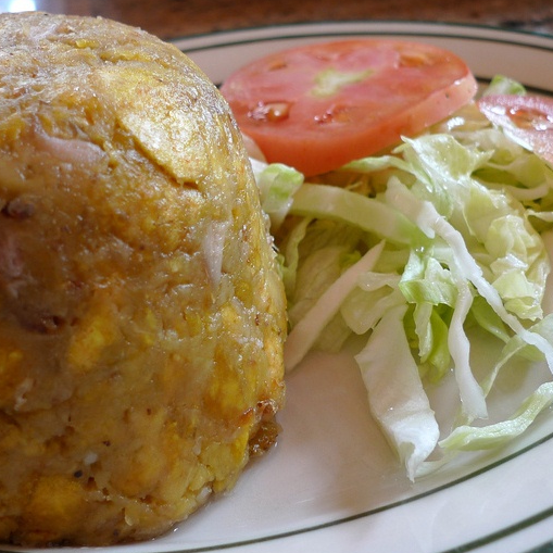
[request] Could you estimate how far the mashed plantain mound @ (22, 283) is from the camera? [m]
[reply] 0.203
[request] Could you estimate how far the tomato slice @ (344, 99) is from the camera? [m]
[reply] 0.308
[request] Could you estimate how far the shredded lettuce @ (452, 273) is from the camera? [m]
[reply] 0.267
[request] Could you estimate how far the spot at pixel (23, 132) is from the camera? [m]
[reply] 0.206
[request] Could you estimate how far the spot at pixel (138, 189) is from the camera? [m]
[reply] 0.210
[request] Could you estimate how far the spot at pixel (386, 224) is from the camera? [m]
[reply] 0.280
